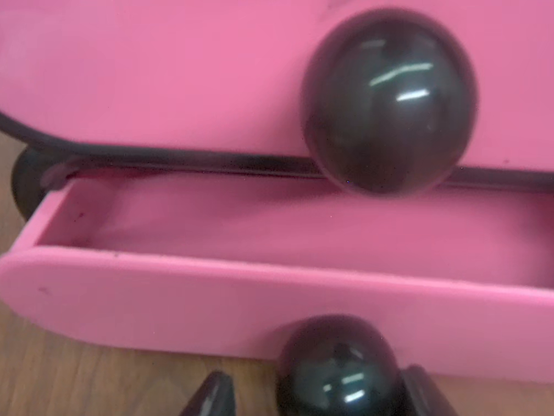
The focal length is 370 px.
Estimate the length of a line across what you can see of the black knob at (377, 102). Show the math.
Real size ≈ 3.2 cm
Endpoints: (302, 102), (476, 102)
Size in the image = 476 - 302 = 174 px
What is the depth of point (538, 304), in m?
0.09
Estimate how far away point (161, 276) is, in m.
0.09
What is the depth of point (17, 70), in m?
0.08
